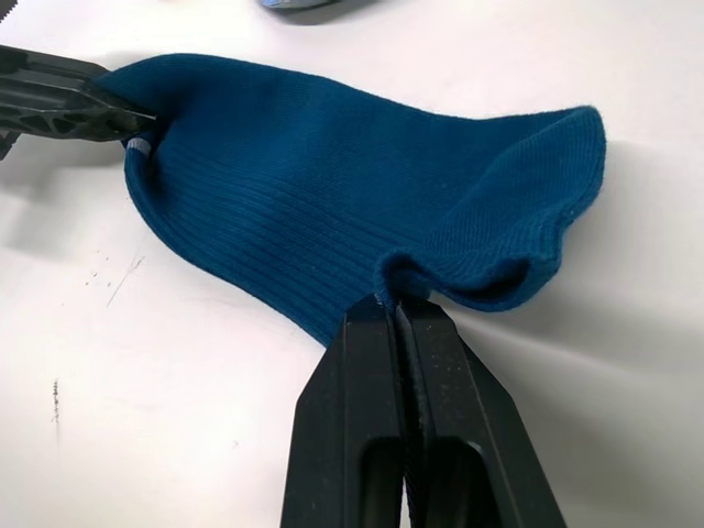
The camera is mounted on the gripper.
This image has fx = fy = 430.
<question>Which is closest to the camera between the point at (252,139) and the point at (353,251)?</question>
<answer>the point at (353,251)</answer>
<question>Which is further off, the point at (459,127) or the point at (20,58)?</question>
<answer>the point at (20,58)</answer>
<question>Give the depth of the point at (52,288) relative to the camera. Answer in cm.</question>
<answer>around 17.6 centimeters</answer>
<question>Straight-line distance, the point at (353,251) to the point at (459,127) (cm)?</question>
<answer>around 5.2 centimeters</answer>
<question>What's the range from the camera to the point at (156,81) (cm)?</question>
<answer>around 16.9 centimeters</answer>
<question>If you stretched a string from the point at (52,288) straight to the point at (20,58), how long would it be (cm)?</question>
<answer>around 9.5 centimeters</answer>
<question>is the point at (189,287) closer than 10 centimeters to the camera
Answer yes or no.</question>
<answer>no</answer>
